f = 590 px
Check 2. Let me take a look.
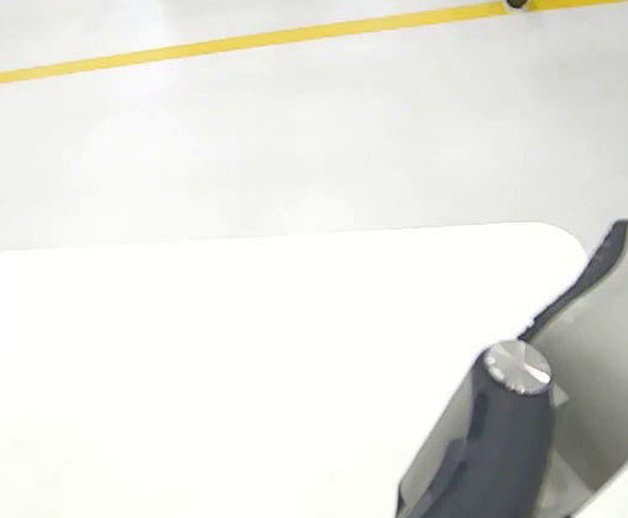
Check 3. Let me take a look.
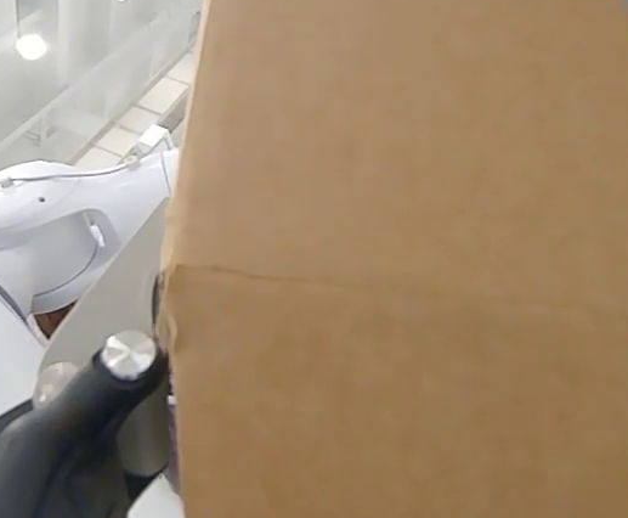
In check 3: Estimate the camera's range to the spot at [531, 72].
~0.095 meters
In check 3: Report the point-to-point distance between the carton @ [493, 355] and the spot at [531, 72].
~0.053 meters
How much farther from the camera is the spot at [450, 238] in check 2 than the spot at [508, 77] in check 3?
0.360 meters
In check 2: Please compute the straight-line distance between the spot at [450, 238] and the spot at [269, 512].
~0.231 meters
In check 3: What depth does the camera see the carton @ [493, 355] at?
~0.065 meters
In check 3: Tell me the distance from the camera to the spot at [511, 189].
~0.078 meters
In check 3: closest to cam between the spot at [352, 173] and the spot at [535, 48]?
The spot at [352, 173]
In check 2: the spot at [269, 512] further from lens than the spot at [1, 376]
Nope
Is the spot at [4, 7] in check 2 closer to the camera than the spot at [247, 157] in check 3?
Nope
